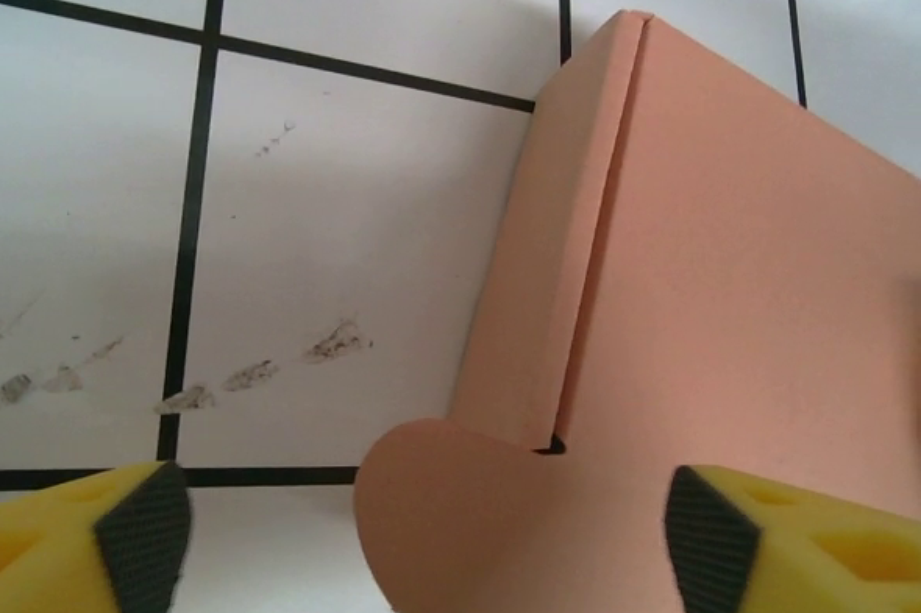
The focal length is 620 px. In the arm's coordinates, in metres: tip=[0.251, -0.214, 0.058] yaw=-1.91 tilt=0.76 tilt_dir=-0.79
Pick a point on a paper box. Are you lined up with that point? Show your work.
Paper box: at (700, 297)
Where the gripper would land if it went straight down: (339, 462)
Error right in the image ~ 0.069 m
Error up in the image ~ 0.036 m
Image right, in the arm's axes = (cos(yaw), sin(yaw)) = (cos(-1.91), sin(-1.91)) = (-0.333, -0.943)
Image up, in the arm's axes = (-sin(yaw), cos(yaw)) = (0.943, -0.333)
Move = error right * image right + error up * image up = 0.069 * (-0.333, -0.943) + 0.036 * (0.943, -0.333) = (0.011, -0.077) m
Goal = tip + move = (0.251, -0.214) + (0.011, -0.077) = (0.262, -0.291) m
Distance to move = sqrt(0.011**2 + (-0.077)**2) = 0.078 m
Lined up (within 0.02 m)? 0.078 >= 0.02, so no
